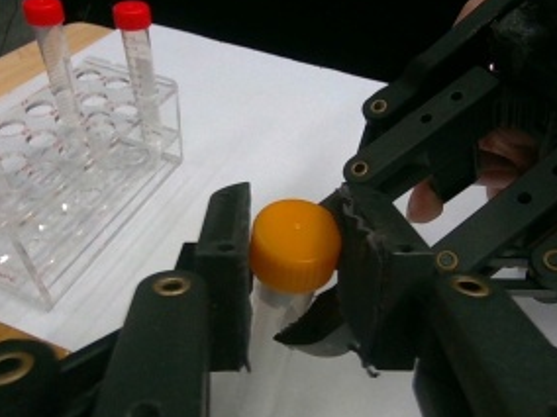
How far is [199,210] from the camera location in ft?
1.01

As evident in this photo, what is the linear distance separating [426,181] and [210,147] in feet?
0.77

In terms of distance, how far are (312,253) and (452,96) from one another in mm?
75

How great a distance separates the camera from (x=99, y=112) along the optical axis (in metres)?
0.27

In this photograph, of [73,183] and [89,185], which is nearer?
[73,183]

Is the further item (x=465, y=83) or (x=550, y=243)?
(x=465, y=83)

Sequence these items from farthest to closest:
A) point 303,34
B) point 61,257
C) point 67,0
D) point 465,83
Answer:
point 67,0 > point 303,34 > point 61,257 > point 465,83

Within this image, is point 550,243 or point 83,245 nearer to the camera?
point 550,243

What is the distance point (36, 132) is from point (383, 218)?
0.781 feet

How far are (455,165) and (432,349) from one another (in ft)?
0.31

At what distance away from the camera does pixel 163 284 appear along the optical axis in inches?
2.74

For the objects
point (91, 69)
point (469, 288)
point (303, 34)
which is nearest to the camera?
point (469, 288)

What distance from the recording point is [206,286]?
0.07 meters

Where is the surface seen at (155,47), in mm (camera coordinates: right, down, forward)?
(-141, -185, 479)

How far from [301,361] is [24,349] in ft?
0.64

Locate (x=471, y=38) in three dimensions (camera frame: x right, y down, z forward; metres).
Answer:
(0.058, -0.052, 0.131)

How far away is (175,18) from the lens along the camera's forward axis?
3.447 ft

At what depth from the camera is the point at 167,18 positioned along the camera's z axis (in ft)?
3.51

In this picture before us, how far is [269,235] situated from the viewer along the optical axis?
0.292 feet

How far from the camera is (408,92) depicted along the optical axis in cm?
13.5

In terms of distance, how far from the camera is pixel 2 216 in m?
0.20

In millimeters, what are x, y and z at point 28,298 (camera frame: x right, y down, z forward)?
(-148, 54, 244)

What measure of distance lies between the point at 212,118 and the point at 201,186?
93 millimetres
